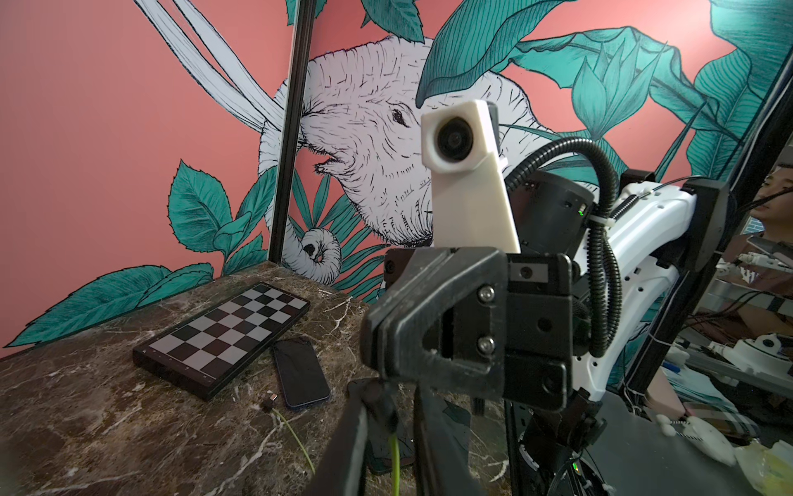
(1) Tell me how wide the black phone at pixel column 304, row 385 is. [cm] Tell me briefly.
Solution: 7.0 centimetres
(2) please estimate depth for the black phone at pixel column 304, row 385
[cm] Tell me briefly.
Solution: 46.6 centimetres from the camera.
